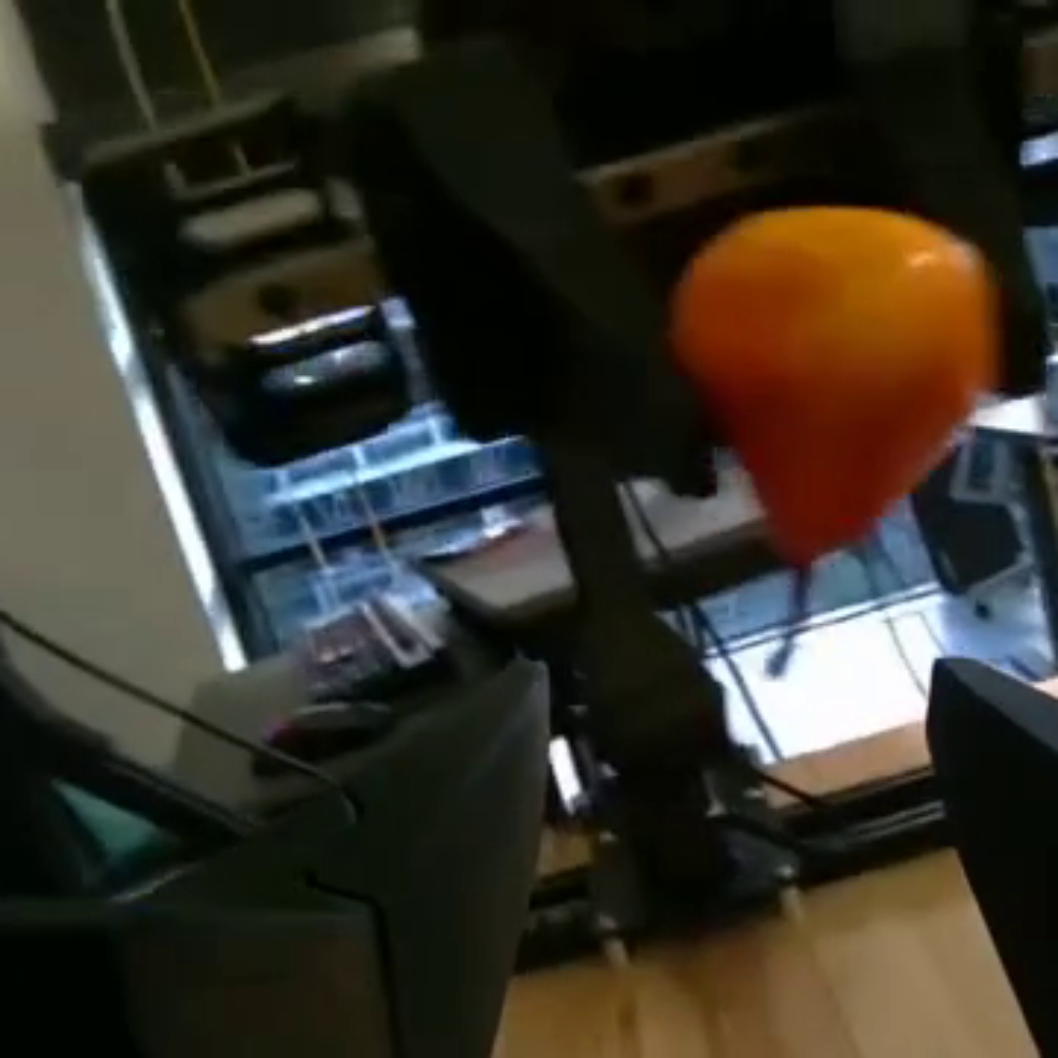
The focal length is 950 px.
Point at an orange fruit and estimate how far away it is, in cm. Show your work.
Position in the image: (833, 298)
Edges: (717, 423), (990, 279)
Apparent span = sqrt((990 - 717)^2 + (423 - 279)^2) = 309 px
Actual span ≈ 3.0 cm
Depth = focal length * actual span / apparent span = 950 * 3.0 / 309 = 9.2 cm
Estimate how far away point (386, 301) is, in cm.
16.0
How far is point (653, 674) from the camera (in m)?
0.550
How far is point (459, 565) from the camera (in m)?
1.176
